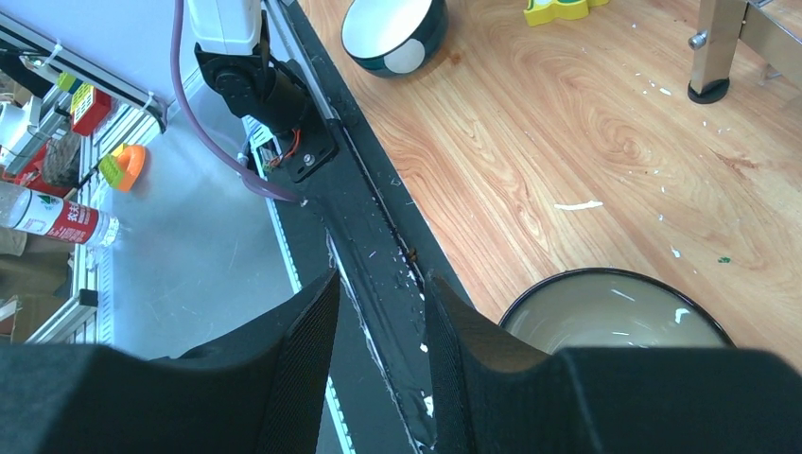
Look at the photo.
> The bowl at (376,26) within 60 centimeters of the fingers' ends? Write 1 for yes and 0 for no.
1
